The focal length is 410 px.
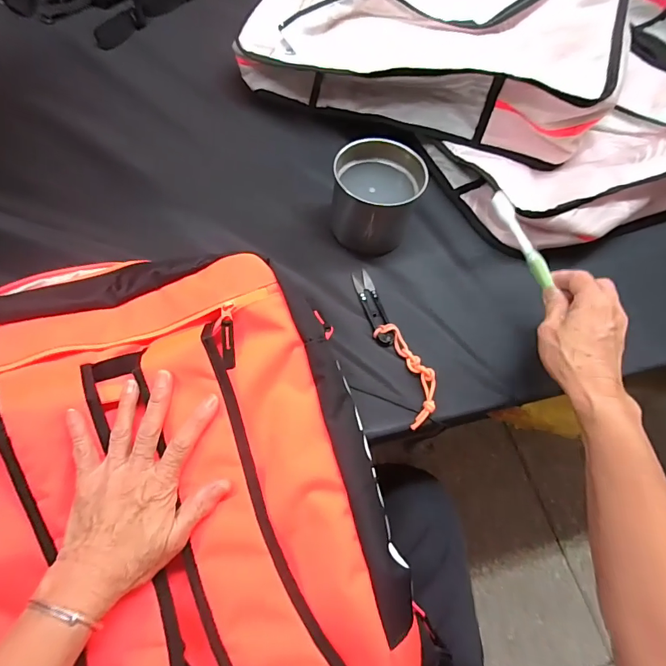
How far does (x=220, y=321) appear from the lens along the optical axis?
39.0 centimetres

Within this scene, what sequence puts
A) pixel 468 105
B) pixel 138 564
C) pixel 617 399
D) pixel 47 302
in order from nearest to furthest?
pixel 138 564 < pixel 617 399 < pixel 47 302 < pixel 468 105

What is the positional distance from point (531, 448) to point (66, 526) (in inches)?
43.83

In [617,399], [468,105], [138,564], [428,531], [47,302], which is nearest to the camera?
[138,564]

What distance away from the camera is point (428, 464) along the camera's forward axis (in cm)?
114.6

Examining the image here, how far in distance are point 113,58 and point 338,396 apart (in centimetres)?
67.7

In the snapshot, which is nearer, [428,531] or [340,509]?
[340,509]

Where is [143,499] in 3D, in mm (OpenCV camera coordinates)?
(-155, 134, 331)

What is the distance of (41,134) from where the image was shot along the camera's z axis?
1.702ft

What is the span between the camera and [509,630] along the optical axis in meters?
1.035

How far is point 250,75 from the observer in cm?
60.7

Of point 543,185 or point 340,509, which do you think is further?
point 543,185

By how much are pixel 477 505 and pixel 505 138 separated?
3.065 feet

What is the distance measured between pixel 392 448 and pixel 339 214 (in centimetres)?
80.9

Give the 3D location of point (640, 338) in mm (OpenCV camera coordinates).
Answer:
(358, 4, 507)

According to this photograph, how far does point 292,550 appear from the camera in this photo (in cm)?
35.5

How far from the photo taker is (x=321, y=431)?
388 mm

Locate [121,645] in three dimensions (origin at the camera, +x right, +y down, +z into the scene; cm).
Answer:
(-16.7, 24.3, 32.4)

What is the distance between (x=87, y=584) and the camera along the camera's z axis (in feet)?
0.982

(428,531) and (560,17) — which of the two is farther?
(560,17)

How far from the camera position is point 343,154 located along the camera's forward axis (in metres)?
0.464

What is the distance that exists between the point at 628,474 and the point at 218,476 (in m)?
0.328

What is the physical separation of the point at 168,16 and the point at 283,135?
0.377 m
